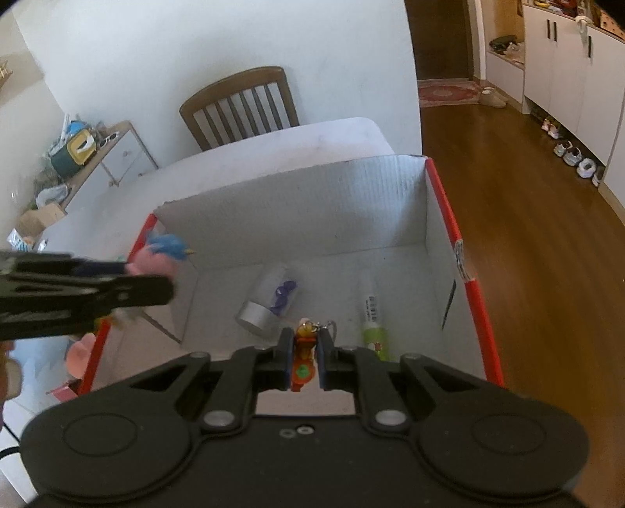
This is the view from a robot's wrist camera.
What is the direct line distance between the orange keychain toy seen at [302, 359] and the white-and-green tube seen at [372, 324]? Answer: Roughly 12.6cm
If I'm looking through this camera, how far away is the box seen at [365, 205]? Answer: Roughly 26.8cm
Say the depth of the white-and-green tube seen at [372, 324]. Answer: Roughly 24.2cm
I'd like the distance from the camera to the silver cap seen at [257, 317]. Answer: Roughly 24.7cm
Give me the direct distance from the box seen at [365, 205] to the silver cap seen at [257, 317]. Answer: Roughly 14.3cm
